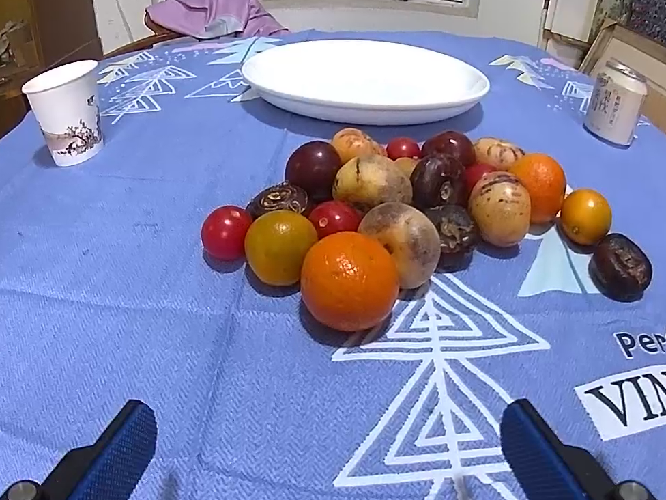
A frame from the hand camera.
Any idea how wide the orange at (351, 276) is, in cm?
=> 4.3 cm.
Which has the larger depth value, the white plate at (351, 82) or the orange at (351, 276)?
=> The white plate.
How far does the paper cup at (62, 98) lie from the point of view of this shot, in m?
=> 0.273 m.
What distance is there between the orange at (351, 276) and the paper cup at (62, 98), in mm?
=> 294 mm.
